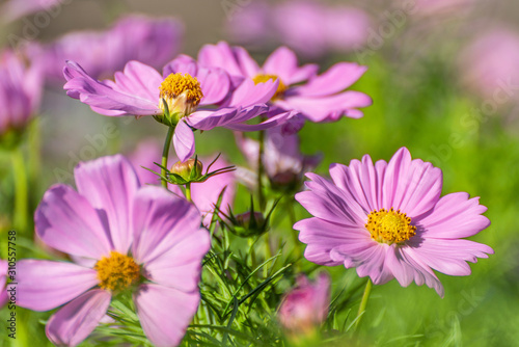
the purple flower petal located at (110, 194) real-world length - 3 centimetres
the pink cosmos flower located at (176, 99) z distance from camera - 29 centimetres
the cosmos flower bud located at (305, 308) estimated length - 2 centimetres
